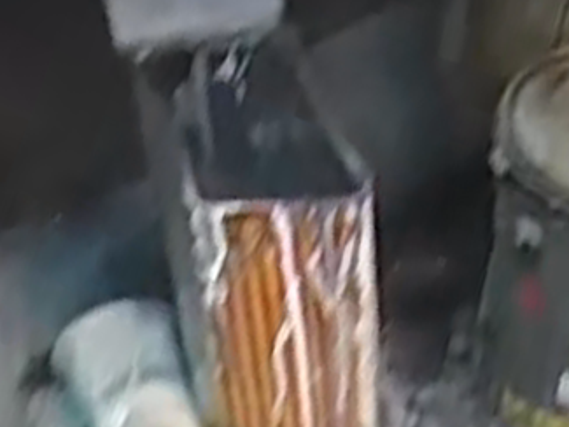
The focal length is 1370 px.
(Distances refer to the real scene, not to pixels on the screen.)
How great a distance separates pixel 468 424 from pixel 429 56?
28.8cm

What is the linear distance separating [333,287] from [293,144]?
0.572 ft

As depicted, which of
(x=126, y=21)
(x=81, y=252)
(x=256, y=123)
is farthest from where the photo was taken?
(x=81, y=252)

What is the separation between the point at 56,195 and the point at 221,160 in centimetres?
16.5

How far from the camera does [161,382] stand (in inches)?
33.94

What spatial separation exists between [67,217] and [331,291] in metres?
0.334

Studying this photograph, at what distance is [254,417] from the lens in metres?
0.817

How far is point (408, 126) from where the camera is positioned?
1056 mm

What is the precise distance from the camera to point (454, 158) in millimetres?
1061

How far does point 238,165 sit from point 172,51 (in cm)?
11.5

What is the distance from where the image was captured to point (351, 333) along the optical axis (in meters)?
0.775

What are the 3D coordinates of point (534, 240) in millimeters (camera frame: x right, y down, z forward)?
(142, 15, 782)

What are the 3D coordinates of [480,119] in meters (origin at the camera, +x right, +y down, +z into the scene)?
(0.149, -0.071, 1.052)

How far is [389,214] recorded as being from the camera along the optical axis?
1.061 meters

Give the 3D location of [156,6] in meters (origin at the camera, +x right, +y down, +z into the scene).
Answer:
(-0.069, -0.112, 0.738)

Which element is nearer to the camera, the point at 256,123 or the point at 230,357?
the point at 230,357

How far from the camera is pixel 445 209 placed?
42.07 inches

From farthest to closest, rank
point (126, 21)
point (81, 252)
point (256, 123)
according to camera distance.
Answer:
point (81, 252)
point (256, 123)
point (126, 21)

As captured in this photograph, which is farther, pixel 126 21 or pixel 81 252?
pixel 81 252

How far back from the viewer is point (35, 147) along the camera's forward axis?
3.190 ft

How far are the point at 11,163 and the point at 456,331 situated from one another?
1.118ft

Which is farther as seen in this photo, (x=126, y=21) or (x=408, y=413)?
(x=408, y=413)

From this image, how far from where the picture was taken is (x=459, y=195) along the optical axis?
1066mm
